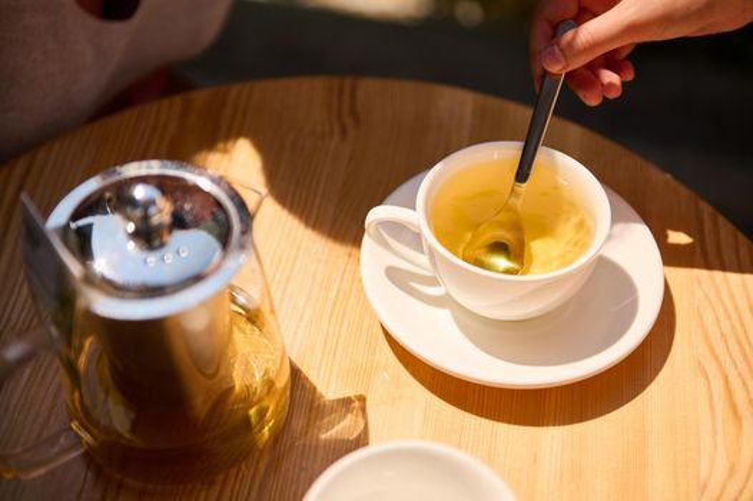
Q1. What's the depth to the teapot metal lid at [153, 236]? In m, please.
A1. 0.602 meters

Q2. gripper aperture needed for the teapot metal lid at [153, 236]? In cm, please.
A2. 8.6 centimeters

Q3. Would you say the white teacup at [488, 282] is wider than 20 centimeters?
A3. Nope

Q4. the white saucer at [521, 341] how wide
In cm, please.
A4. 14.7 centimeters

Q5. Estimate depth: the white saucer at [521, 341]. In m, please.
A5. 0.727 meters

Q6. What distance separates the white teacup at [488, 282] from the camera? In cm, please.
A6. 69.2 centimeters

